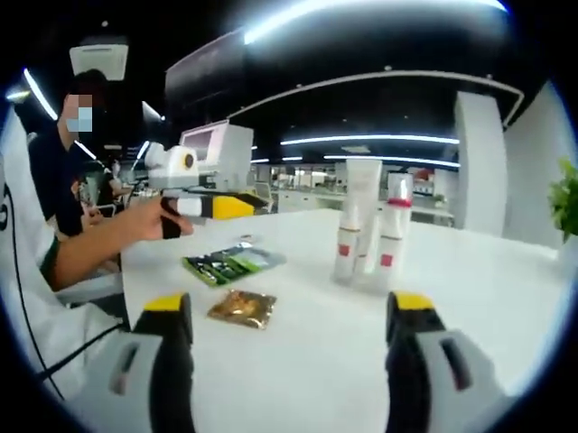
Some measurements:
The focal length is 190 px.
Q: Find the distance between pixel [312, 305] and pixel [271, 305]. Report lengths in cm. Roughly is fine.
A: The distance is about 5 centimeters.
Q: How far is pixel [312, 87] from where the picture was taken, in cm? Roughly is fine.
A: Roughly 262 centimeters.
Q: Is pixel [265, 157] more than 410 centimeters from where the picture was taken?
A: yep
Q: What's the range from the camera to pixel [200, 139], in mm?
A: I'd estimate 805 millimeters.
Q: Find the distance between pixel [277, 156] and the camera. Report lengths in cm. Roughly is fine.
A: Looks like 540 centimeters.
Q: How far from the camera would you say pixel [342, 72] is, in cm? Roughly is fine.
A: Maybe 216 centimeters.
